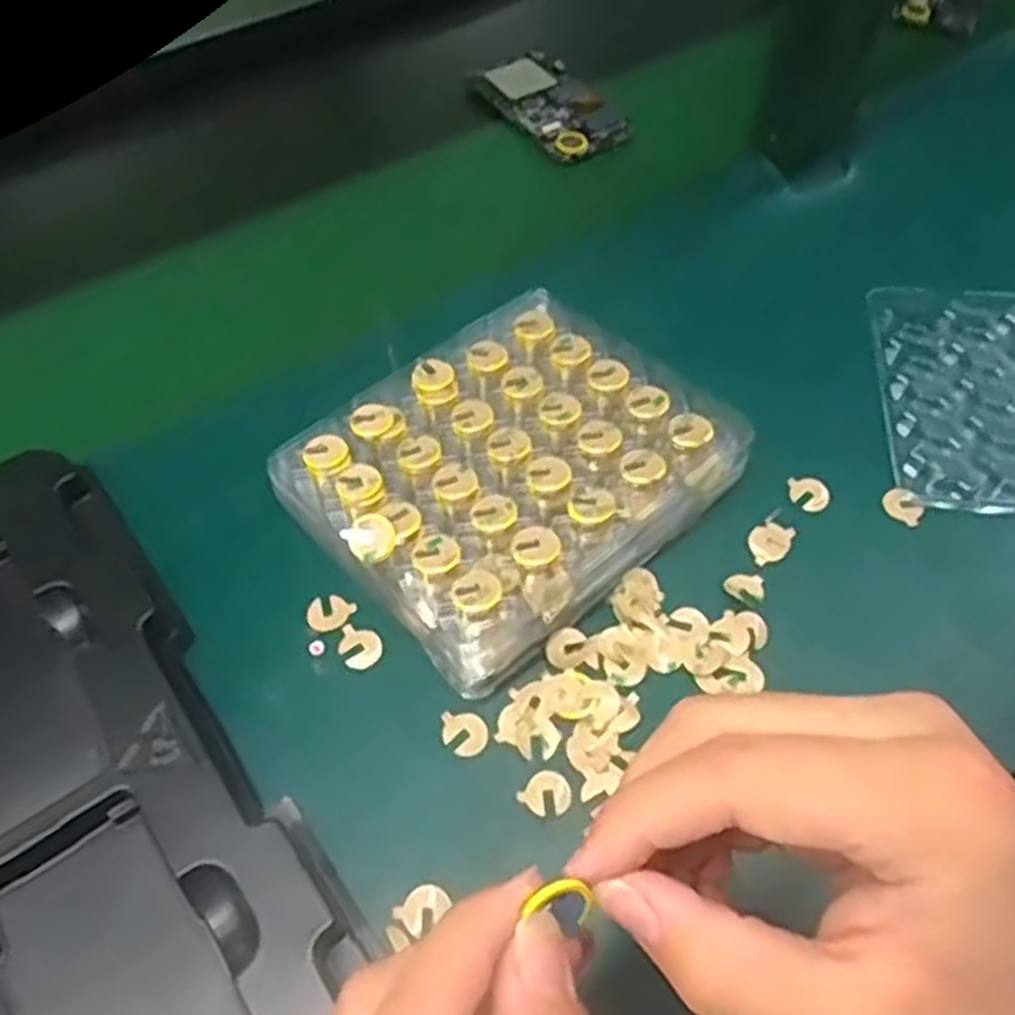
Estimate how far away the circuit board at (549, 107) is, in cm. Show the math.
Opposite edges: (469, 77), (629, 137)
Actual size ≈ 11.9 cm
Apparent size = √((629 − 469)² + (137 − 77)²) = 171 px
Focal length ≈ 930 px
Depth = focal length × actual size / apparent size = 930 × 11.9 / 171 = 64.7 cm
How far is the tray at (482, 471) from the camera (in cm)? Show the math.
Opposite edges: (373, 599), (657, 360)
Actual size ≈ 17.1 cm
Apparent size = √((657 − 373)² + (599 − 360)²) = 371 px
Depth = focal length × actual size / apparent size = 930 × 17.1 / 371 = 42.9 cm
